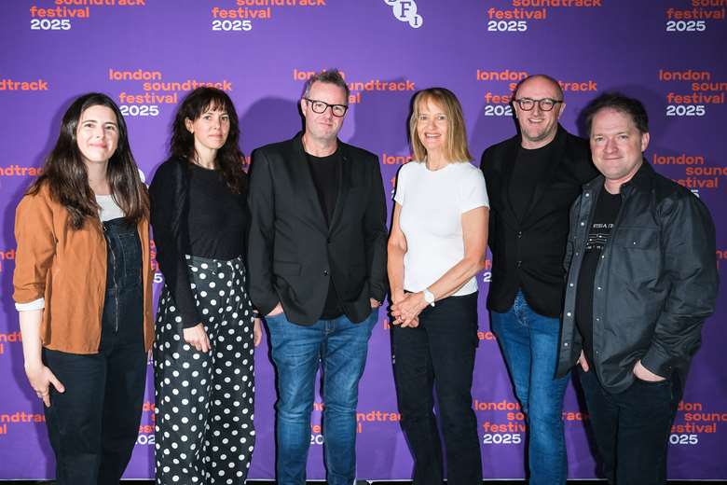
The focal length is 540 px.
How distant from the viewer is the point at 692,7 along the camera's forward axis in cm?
319

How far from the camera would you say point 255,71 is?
3184mm

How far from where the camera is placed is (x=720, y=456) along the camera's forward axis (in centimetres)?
334

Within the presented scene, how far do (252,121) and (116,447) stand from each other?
1.86m

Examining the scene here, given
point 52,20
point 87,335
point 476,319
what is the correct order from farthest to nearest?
1. point 52,20
2. point 476,319
3. point 87,335

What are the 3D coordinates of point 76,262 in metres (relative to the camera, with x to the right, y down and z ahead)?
(-1.10, 0.08, 2.09)

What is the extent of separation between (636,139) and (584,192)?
0.92ft

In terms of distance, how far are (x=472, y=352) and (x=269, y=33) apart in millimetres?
2125

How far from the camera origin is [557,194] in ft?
8.25

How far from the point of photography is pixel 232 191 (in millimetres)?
2480

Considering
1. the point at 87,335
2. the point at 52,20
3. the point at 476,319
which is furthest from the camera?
the point at 52,20

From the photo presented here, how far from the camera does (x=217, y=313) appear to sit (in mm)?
2387

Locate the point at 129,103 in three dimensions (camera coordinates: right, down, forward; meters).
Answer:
(-1.37, -0.81, 3.17)

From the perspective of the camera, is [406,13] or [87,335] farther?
[406,13]

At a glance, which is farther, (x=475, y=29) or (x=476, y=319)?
(x=475, y=29)

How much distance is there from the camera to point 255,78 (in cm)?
319

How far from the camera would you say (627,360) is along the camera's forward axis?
6.55 ft

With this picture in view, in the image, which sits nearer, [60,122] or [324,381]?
[324,381]

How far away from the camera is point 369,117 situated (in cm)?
321

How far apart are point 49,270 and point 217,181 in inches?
29.9

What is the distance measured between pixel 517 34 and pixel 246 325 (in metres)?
2.27

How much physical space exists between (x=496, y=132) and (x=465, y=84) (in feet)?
1.12

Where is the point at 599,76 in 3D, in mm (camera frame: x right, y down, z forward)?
(1396, -978, 3207)
